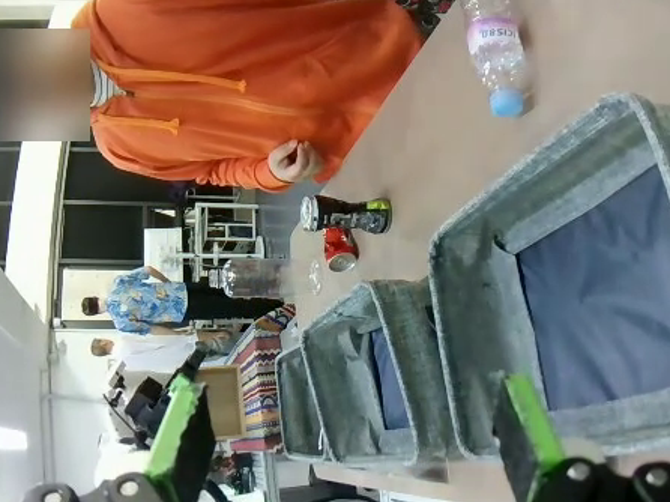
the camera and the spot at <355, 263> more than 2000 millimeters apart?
no
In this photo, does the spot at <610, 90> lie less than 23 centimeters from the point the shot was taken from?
no
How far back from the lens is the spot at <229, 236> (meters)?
5.552
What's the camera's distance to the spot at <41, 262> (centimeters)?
518.0
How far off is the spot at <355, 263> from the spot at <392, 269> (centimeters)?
15.0
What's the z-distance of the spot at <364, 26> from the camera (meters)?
0.977
